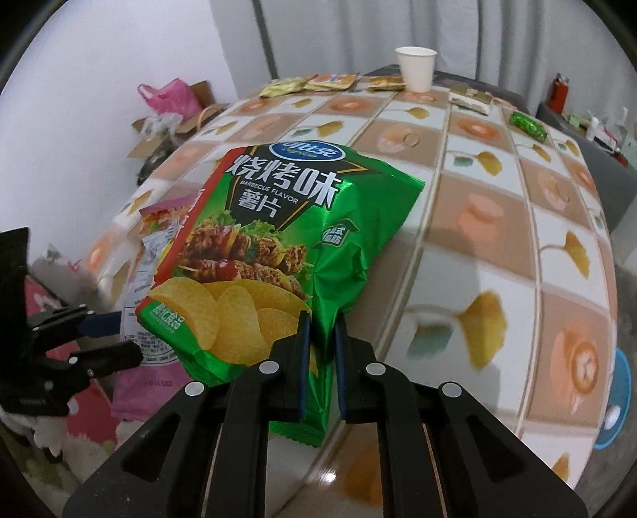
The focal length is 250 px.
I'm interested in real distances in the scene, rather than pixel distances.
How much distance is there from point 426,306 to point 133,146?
5.319 ft

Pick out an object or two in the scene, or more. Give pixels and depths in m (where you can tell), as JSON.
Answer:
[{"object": "blue bin", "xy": [619, 397]}, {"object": "green barbecue chip bag", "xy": [279, 222], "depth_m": 0.127}, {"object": "green wrapper", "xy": [530, 126]}, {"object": "pink plastic bag", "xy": [171, 98], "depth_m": 0.824}, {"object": "white paper cup", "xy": [417, 68], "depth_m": 0.313}]

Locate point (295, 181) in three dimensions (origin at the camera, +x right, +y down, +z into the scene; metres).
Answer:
(-0.016, -0.047, 0.137)

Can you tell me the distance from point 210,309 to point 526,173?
32.2cm

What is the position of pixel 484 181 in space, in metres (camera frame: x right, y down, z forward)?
(0.154, -0.078, 0.190)

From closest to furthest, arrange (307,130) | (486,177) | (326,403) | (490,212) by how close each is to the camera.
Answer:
(326,403) → (490,212) → (486,177) → (307,130)

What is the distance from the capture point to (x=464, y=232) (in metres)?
0.158

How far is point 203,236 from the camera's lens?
0.128 meters

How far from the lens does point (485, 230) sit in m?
0.157

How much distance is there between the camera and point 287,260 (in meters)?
0.120

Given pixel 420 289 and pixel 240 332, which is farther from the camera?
pixel 420 289

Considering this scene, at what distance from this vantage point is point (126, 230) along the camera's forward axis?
21.7 centimetres

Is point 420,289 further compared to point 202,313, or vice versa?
point 420,289

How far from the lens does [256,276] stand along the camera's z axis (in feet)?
0.384

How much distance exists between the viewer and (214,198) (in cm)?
13.9

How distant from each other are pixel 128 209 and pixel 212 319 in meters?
0.269

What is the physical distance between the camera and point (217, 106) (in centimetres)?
96.3

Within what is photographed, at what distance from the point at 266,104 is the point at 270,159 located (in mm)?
348
